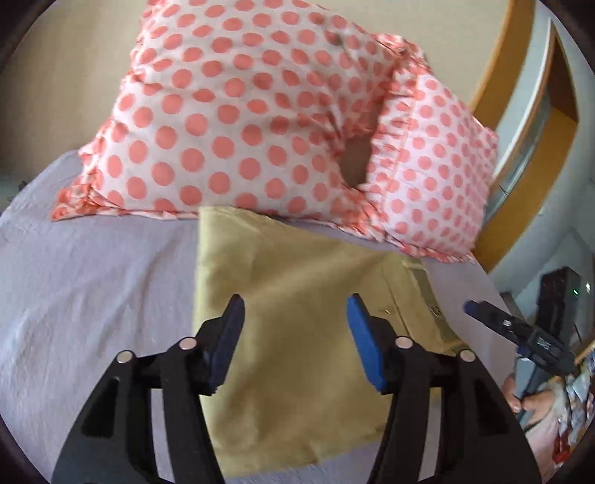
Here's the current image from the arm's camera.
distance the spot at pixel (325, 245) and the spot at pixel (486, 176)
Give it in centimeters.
50.9 cm
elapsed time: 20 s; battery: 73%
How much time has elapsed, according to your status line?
The elapsed time is 20 s.
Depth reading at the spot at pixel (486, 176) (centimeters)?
42.0 cm
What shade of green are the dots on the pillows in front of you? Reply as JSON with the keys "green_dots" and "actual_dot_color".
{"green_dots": false, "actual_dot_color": "coral red"}
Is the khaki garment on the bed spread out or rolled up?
Spread out
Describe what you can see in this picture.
A khaki garment lies on a greyish-purple bed in front of polka-dot pillows, with my black gripper fingers in the foreground and a person's hand holding another gripper device at the right.
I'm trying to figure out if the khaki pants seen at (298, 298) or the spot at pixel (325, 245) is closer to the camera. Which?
The khaki pants seen at (298, 298)
